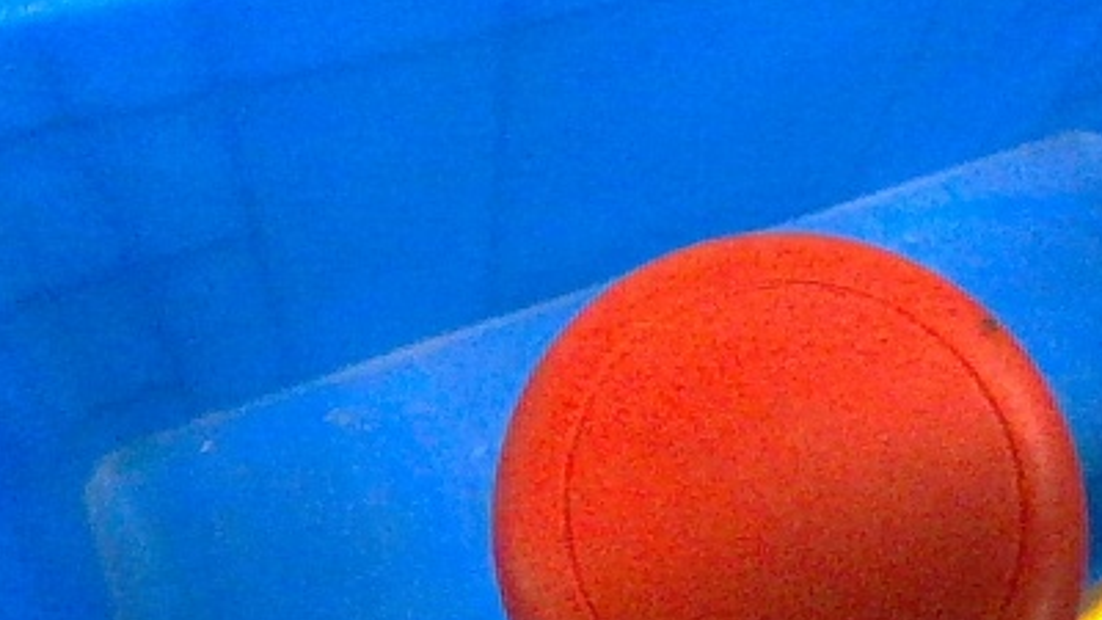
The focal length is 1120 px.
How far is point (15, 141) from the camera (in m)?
0.213
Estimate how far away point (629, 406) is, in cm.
6.8
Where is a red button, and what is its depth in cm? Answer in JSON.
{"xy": [792, 522], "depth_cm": 6.6}
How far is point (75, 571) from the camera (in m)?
0.275
